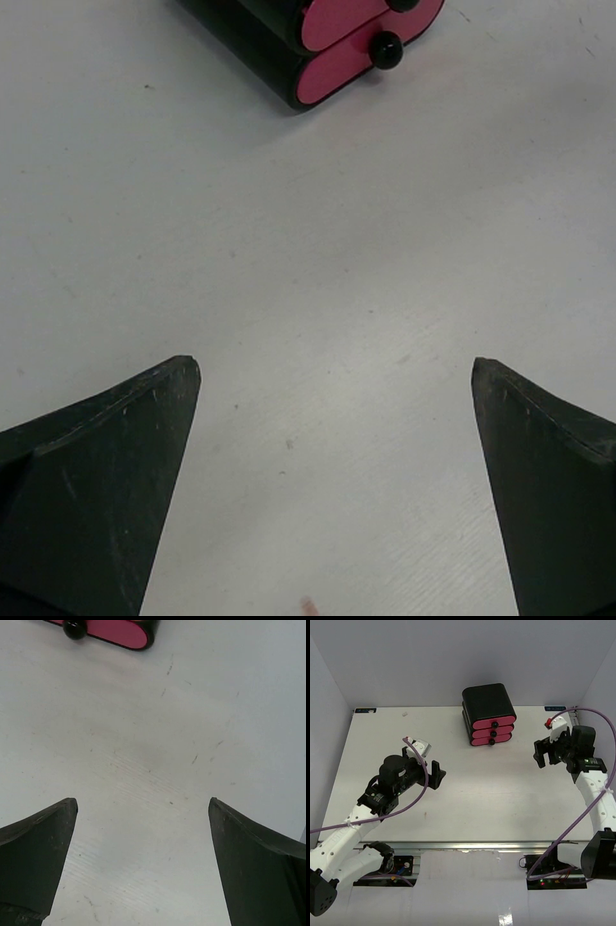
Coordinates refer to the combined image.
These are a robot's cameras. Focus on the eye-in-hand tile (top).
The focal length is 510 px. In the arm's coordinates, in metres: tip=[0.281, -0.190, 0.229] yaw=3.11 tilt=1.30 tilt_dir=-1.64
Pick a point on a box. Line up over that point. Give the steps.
Box: pixel (323, 46)
Spot straight below the gripper: (308, 461)
Gap right in the image ~ -0.002 m
Gap up in the image ~ 0.290 m
Image right, in the arm's axes = (cos(yaw), sin(yaw)) = (cos(3.11), sin(3.11)) = (-1.000, 0.032)
Image up, in the arm's axes = (-sin(yaw), cos(yaw)) = (-0.032, -1.000)
Move = gap right * image right + gap up * image up = -0.002 * (-1.000, 0.032) + 0.290 * (-0.032, -1.000) = (-0.007, -0.290) m
Goal = tip + move = (0.281, -0.190) + (-0.007, -0.290) = (0.274, -0.480) m
Length of the move = sqrt((-0.007)**2 + (-0.290)**2) = 0.290 m
Lined up before moving (within 0.02 m)? 0.290 >= 0.02, so no
